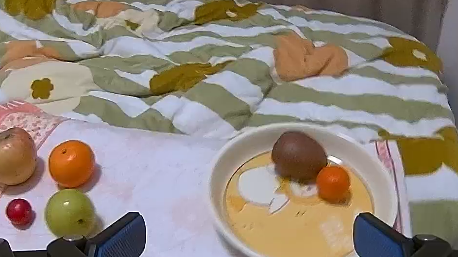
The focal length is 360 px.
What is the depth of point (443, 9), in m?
1.194
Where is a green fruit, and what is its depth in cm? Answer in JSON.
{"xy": [70, 215], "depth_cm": 31.3}
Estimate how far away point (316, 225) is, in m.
0.360
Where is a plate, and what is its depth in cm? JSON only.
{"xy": [259, 140], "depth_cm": 43.0}
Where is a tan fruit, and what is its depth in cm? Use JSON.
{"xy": [11, 153], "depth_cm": 35.8}
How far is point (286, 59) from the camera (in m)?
0.937
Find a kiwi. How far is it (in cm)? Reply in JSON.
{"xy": [299, 158], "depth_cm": 39.1}
